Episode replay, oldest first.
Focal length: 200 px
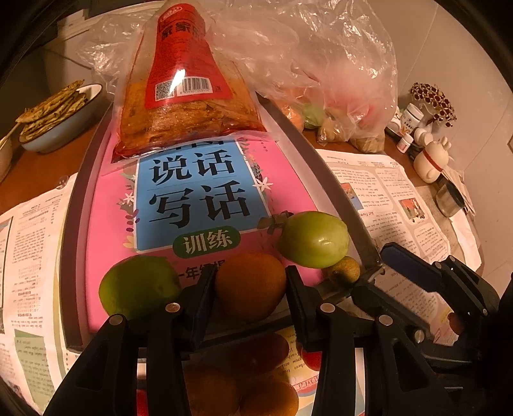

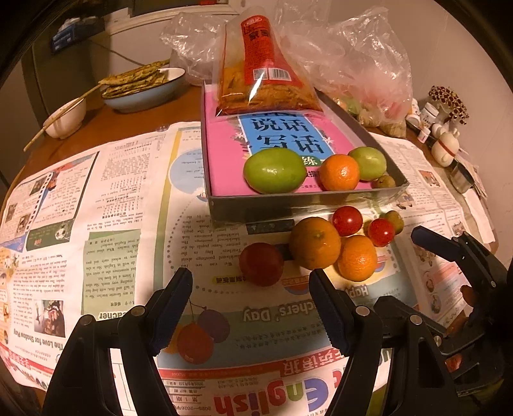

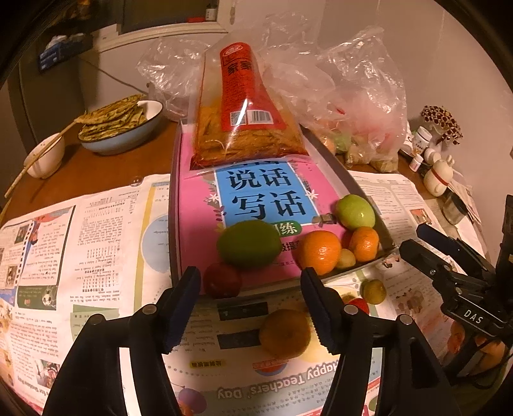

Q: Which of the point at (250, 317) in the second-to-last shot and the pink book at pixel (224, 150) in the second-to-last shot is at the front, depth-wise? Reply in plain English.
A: The point at (250, 317) in the second-to-last shot, by the look of it.
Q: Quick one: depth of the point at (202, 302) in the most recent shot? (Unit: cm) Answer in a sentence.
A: It's roughly 12.9 cm from the lens.
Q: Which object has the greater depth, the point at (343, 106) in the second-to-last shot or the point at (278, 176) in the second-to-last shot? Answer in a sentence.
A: The point at (343, 106) in the second-to-last shot lies farther out.
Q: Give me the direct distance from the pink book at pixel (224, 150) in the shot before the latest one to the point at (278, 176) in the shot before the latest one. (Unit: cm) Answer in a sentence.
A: The distance is about 8.9 cm.
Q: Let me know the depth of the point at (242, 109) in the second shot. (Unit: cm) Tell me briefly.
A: Estimated at 25.9 cm.
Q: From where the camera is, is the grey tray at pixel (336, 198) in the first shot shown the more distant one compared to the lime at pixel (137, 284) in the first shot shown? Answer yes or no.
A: yes
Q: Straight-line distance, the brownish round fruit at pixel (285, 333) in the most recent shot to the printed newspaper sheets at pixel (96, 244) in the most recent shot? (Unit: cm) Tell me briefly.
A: 21.8 cm or so.
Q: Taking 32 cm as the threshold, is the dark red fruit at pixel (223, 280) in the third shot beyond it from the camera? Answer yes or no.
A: no
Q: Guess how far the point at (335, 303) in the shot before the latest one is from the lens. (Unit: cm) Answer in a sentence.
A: It's 7.9 cm away.
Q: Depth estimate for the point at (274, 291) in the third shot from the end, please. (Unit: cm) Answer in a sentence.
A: I'd say 9.3 cm.
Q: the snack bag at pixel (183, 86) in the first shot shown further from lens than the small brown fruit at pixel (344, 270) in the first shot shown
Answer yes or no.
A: yes
